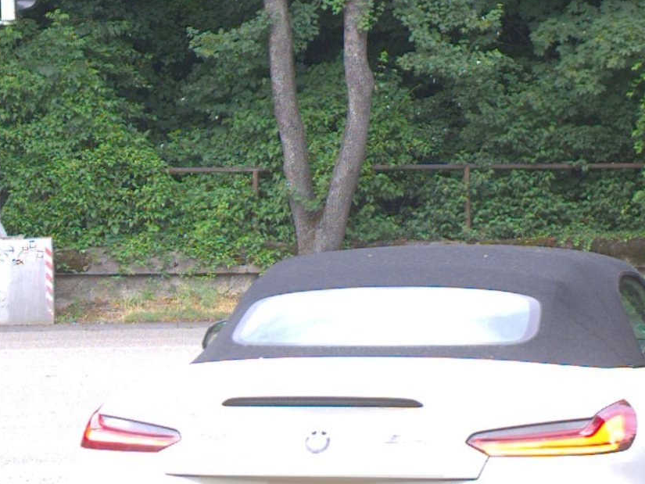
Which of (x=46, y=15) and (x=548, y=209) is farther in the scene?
(x=46, y=15)

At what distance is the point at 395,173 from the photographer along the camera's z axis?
32040 mm

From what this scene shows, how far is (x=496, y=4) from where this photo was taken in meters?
32.4

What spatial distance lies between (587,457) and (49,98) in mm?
24739

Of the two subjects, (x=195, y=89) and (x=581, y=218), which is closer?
(x=581, y=218)

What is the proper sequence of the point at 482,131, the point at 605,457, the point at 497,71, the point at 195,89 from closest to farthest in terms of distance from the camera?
the point at 605,457
the point at 497,71
the point at 482,131
the point at 195,89

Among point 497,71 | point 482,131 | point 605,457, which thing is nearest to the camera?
point 605,457

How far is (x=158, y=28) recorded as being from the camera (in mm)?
34449

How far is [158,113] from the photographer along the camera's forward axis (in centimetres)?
3326

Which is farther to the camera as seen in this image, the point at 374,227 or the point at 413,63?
the point at 413,63

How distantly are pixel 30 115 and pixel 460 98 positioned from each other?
5.31 metres

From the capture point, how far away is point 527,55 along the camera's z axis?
35.4 m

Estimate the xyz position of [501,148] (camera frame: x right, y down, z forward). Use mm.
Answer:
(2167, -1121, 32729)

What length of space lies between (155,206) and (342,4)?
3238 mm

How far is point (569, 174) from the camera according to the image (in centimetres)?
3227

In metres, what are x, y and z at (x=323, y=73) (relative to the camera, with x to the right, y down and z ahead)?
(0.01, -2.08, 33.44)

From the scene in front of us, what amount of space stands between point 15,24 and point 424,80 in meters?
5.29

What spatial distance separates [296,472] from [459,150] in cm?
2554

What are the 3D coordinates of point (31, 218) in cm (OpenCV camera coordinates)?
(-342, -28, 3145)

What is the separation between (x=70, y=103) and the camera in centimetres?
3175

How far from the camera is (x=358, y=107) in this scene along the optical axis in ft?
105

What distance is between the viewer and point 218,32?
3525 centimetres

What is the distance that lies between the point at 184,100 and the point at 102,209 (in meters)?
3.71
